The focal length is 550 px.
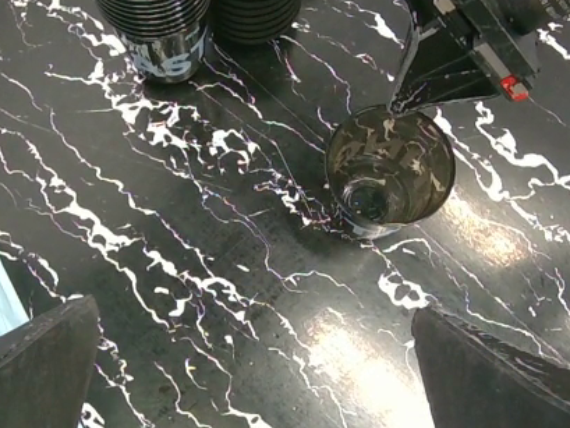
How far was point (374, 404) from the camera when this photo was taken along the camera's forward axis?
1.401ft

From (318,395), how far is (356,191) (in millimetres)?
169

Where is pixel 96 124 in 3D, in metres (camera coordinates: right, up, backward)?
(-0.167, 0.079, -0.480)

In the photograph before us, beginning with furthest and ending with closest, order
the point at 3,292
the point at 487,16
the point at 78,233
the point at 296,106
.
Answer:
the point at 296,106, the point at 78,233, the point at 3,292, the point at 487,16

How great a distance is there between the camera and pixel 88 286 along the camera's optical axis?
438 mm

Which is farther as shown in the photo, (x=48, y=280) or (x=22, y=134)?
(x=22, y=134)

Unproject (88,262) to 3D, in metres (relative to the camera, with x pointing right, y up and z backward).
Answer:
(-0.163, -0.041, -0.443)

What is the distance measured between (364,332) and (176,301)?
0.512ft

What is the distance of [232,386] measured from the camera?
42.3 cm

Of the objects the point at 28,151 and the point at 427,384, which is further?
the point at 28,151

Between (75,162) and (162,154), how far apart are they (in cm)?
7.5

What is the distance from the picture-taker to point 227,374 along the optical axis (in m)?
0.42

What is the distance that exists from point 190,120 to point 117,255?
0.14 meters

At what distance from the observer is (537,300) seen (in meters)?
0.46

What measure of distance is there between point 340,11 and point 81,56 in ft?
0.81

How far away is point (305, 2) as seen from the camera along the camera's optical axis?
53.3 centimetres

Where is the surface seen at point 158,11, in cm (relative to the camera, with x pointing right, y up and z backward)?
(-8.8, 13.9, -38.1)

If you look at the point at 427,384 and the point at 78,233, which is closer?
the point at 427,384

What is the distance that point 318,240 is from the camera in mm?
464

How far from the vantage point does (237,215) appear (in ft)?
1.53

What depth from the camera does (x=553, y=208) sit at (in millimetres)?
488

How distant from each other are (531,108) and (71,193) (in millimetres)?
423

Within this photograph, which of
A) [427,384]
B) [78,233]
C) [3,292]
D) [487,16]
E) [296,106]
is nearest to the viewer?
[427,384]
